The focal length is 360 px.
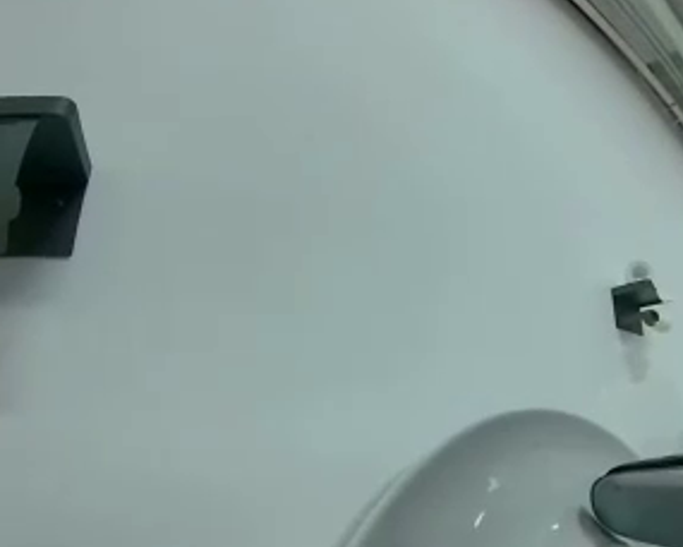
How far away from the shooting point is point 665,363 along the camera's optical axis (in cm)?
78.3

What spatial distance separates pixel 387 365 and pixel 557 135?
0.799 meters

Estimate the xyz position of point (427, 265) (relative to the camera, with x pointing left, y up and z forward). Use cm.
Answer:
(-11.7, 1.4, 50.0)

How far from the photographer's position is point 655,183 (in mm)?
1193

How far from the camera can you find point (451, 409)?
16.99 inches

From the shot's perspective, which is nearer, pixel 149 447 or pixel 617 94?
pixel 149 447

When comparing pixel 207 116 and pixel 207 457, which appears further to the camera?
pixel 207 116

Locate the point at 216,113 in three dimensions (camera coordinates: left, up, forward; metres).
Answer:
(0.151, 0.196, 0.452)

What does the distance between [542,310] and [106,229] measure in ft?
2.085

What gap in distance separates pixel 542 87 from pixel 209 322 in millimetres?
1026

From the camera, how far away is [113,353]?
31.5 centimetres

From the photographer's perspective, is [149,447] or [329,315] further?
[329,315]

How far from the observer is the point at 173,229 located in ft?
1.251

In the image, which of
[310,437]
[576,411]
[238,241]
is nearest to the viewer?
[310,437]

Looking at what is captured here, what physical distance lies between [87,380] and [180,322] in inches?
3.96

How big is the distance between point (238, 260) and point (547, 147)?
2.482 ft

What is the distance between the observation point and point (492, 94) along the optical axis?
75.1 centimetres

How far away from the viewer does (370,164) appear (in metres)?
0.521

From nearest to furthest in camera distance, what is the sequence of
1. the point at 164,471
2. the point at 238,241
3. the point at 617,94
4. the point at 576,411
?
the point at 164,471 < the point at 238,241 < the point at 576,411 < the point at 617,94

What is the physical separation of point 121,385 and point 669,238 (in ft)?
5.445

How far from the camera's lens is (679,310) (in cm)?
94.9

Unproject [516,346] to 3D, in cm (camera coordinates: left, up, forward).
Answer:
(-27.4, -10.5, 52.1)

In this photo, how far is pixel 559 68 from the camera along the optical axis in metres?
1.040
